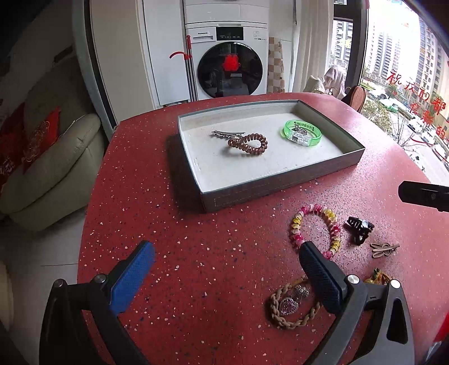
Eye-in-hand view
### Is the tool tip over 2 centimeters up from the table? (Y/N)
Y

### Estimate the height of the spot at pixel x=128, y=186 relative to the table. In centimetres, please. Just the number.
0.0

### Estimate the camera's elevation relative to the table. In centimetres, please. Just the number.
17.1

